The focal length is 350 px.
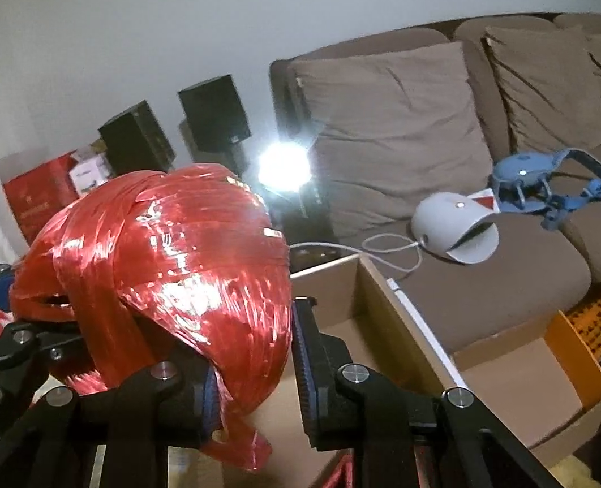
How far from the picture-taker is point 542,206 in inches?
30.47

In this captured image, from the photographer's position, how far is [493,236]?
2.376 feet

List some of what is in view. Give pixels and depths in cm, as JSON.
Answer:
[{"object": "open cardboard box", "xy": [385, 290], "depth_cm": 41.2}]

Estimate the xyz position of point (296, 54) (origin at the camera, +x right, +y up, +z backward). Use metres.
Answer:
(0.002, 0.672, -1.110)

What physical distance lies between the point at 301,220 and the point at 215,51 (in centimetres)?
78.0

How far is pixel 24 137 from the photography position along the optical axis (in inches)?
38.92

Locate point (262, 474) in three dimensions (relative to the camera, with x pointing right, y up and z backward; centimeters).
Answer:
(-3.5, -26.8, -33.8)

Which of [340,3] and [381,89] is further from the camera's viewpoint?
[340,3]

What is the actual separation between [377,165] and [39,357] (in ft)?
3.011

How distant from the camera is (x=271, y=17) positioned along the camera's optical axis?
1041mm

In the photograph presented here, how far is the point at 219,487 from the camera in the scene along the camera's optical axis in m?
0.275

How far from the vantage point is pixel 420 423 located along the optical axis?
0.070 metres

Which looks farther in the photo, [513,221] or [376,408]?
[513,221]

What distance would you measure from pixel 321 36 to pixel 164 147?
2.227 feet

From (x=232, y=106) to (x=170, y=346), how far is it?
41.59 inches

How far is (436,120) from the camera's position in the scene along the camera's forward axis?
3.023 ft

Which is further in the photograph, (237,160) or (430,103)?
(237,160)

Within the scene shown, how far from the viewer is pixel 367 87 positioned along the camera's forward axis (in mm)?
927
